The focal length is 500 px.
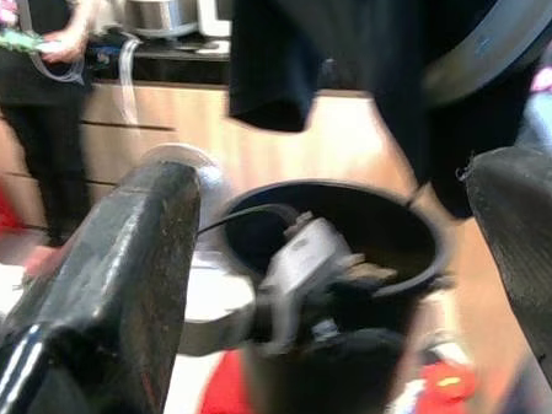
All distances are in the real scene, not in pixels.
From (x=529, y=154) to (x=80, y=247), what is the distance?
0.07 meters

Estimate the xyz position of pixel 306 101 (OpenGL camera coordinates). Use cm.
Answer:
(3.7, 12.8, -59.5)

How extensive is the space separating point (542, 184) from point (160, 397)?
0.07 metres

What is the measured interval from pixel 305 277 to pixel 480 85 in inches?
7.08

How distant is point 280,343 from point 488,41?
0.27 metres

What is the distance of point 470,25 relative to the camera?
303 millimetres

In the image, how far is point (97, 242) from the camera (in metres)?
0.07

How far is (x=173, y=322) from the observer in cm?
8.1

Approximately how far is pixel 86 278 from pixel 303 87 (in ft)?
1.77

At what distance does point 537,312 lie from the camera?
0.08 meters

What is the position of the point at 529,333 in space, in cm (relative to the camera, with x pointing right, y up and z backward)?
(4.2, -2.1, -8.0)

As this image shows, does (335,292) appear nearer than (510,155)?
No

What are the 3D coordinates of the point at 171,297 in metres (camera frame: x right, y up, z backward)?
(-0.016, -0.014, -0.079)

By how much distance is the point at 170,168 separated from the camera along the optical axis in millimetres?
90

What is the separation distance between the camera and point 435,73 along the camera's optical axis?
32.7 cm

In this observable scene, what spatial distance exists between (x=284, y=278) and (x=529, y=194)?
31.3 cm

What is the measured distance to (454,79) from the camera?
32.2 cm

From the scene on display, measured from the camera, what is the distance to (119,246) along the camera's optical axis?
0.07 meters

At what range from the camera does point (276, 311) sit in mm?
390
